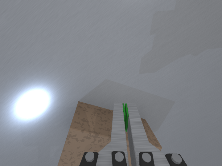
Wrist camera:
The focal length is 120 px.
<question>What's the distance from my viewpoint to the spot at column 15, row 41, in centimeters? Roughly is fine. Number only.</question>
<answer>12</answer>
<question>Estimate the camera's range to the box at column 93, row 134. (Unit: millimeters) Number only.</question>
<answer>113</answer>
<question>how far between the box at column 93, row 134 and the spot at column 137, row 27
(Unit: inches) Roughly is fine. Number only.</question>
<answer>5</answer>
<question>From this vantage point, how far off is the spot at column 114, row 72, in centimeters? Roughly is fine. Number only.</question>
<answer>15</answer>
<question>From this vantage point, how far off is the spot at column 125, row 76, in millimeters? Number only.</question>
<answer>152</answer>
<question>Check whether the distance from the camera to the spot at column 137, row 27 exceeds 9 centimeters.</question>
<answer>Yes.</answer>
